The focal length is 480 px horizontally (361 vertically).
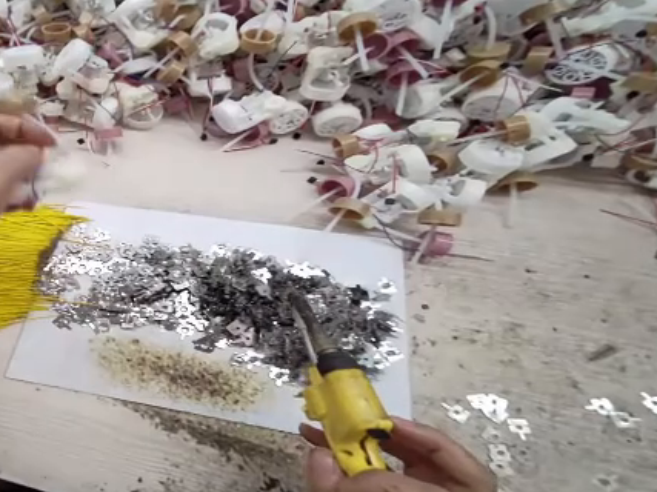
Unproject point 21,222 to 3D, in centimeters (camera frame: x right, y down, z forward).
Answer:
(-23.8, -2.7, 35.3)

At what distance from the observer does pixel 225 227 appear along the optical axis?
427mm

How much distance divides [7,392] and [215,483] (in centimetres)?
16.2

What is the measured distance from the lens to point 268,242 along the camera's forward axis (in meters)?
0.435

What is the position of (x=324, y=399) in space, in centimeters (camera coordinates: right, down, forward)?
(-0.1, 10.2, 27.2)

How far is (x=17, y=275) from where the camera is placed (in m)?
0.328

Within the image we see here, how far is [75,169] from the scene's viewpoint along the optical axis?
0.397 metres

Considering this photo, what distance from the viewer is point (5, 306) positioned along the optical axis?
319mm

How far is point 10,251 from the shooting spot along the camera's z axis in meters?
0.332

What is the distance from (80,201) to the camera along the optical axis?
1.272 ft

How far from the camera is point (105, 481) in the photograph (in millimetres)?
296

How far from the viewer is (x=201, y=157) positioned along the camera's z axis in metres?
0.456

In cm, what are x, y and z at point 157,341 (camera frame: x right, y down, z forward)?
(-11.4, 9.7, 35.5)

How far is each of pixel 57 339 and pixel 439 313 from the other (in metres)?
0.289

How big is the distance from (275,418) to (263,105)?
333mm
